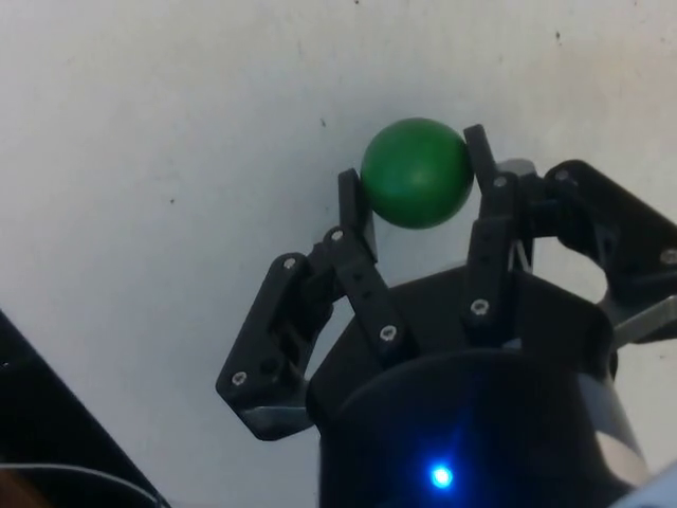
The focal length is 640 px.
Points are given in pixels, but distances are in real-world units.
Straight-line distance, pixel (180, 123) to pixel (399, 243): 6 inches.
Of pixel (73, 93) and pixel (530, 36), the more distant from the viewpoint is pixel (73, 93).
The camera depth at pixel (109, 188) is 16 inches.
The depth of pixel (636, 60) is 12 inches.
